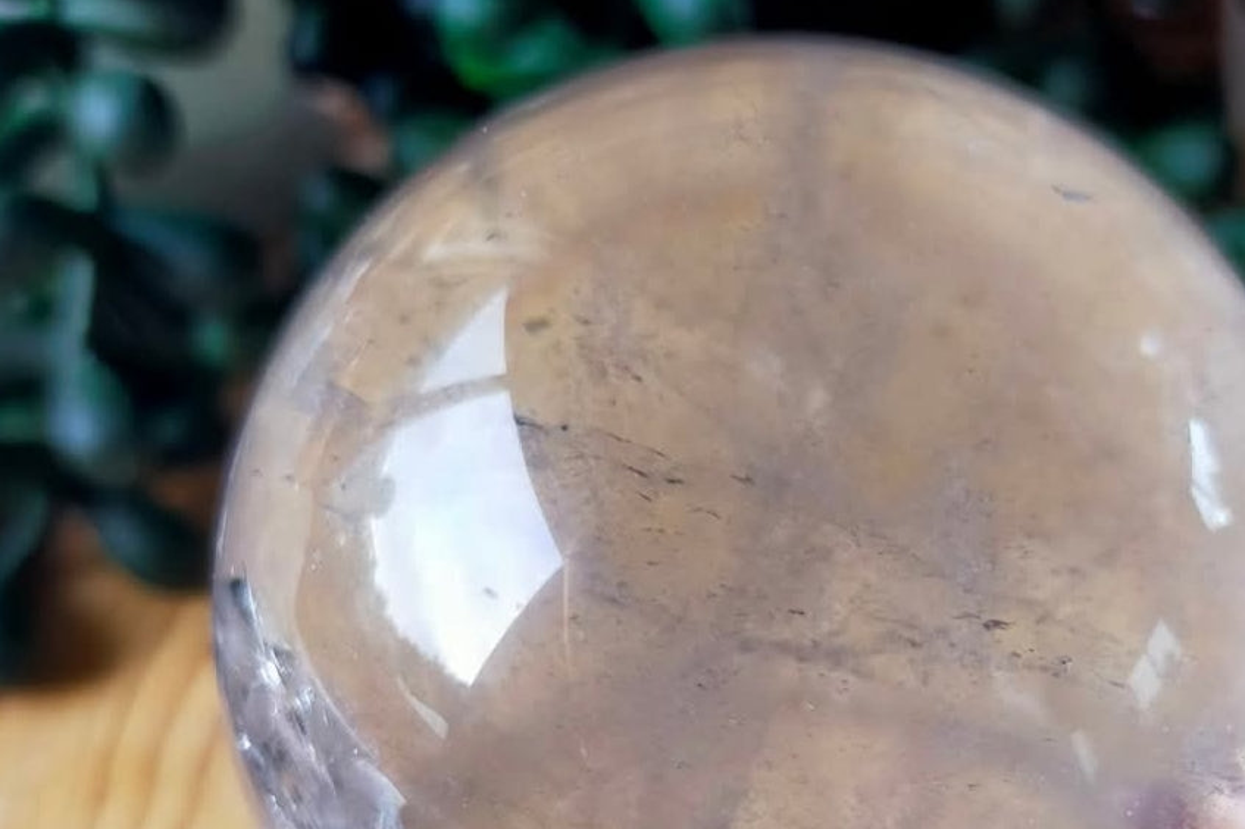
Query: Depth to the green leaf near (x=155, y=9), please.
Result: approx. 0.209 meters
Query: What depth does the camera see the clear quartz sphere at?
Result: approx. 0.162 meters
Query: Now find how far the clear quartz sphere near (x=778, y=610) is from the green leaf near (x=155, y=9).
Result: approx. 0.080 meters
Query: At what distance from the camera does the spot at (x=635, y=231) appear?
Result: approx. 0.171 meters
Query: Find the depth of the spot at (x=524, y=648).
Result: approx. 0.162 meters
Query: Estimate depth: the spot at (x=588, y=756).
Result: approx. 0.162 meters
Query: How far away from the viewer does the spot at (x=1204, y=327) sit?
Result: approx. 0.175 meters
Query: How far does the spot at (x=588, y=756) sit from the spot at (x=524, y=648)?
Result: approx. 0.007 meters
